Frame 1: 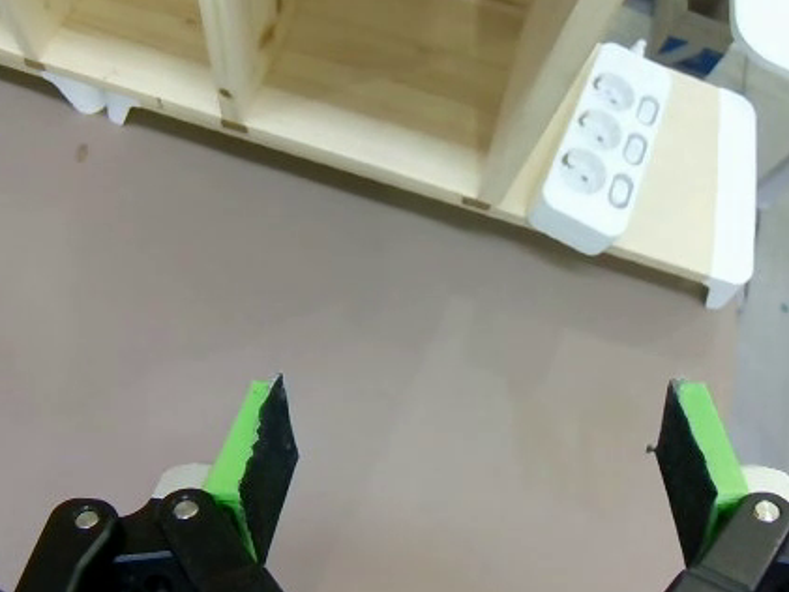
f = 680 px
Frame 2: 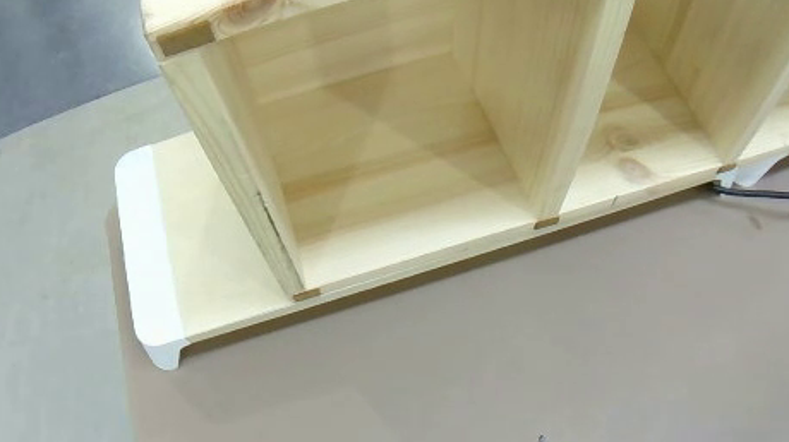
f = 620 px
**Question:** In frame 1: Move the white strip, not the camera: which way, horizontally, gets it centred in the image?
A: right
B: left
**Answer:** B

